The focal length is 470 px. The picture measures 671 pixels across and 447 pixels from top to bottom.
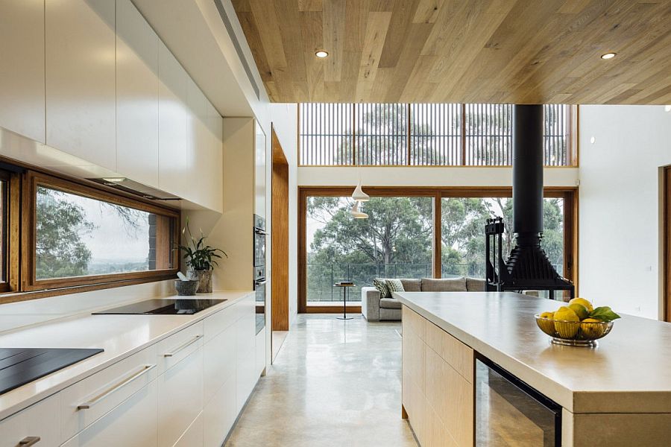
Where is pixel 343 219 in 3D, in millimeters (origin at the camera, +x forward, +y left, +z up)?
(8648, -146, 76)

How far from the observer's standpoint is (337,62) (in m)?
3.36

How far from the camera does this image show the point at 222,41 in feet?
8.23

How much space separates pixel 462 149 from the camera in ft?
28.6

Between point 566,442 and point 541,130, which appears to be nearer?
point 566,442

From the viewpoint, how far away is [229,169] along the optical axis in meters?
3.85

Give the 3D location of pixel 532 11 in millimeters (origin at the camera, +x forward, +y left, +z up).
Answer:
(2611, -1107, 1190)

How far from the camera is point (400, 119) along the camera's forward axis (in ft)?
28.6

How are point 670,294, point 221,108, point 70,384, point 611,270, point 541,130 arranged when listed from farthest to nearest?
point 611,270, point 670,294, point 541,130, point 221,108, point 70,384

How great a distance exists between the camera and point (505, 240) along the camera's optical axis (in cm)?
850

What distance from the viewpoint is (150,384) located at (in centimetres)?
162

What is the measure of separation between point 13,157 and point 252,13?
5.29 ft

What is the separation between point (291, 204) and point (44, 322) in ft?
18.2

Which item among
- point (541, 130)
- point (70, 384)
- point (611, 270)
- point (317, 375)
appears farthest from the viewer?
point (611, 270)

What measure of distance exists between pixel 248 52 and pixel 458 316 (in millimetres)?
2217

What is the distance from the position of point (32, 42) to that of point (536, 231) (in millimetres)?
4846

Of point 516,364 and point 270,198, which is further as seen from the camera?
point 270,198

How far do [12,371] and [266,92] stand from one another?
3.46 meters

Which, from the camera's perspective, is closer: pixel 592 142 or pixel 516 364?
pixel 516 364

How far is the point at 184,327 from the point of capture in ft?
6.48

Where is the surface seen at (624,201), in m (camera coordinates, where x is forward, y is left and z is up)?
(7.26, -4.51, 0.34)

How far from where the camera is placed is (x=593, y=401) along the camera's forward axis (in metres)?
1.01

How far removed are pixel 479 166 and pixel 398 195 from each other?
1.57 metres
